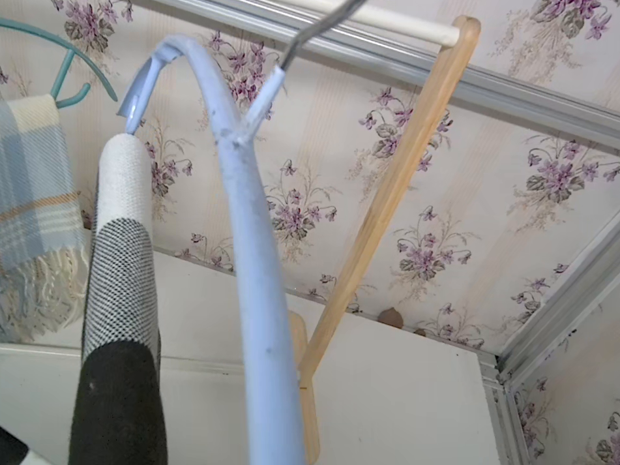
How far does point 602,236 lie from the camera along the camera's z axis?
661 millimetres

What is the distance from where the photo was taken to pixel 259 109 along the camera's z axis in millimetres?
157

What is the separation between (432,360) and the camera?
28.65 inches

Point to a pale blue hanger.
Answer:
[266, 300]

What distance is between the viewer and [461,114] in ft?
1.946

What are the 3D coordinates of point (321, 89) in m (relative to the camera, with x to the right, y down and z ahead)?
(0.013, -0.176, 0.595)

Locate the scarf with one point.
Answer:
(118, 402)

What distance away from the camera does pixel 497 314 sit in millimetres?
766

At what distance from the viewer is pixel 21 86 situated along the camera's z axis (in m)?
0.626

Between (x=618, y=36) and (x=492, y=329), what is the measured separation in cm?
44.2

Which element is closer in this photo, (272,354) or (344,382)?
(272,354)

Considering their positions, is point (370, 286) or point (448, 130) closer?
point (448, 130)

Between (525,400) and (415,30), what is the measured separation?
25.75 inches

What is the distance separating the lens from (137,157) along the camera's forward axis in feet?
0.837

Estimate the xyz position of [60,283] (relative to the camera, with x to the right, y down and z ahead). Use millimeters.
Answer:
(-297, 57, 496)

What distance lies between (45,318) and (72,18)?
0.372 metres

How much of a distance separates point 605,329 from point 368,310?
1.122 feet

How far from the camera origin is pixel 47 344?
0.538m
